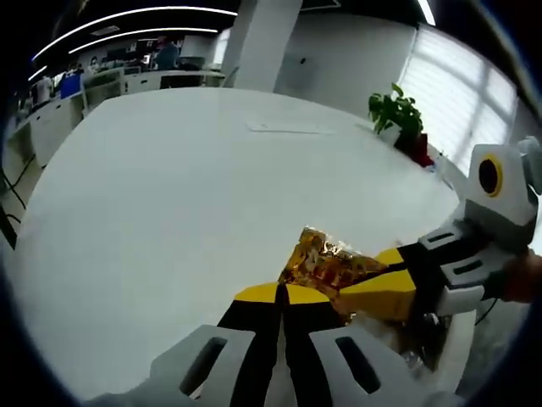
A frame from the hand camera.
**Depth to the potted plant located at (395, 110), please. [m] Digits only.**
0.695

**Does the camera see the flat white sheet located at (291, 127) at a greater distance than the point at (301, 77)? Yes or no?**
no

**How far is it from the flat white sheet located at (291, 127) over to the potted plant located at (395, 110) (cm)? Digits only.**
72.1

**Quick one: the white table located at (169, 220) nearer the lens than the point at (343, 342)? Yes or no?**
no

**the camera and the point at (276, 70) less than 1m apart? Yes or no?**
no

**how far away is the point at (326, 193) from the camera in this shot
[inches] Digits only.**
9.1

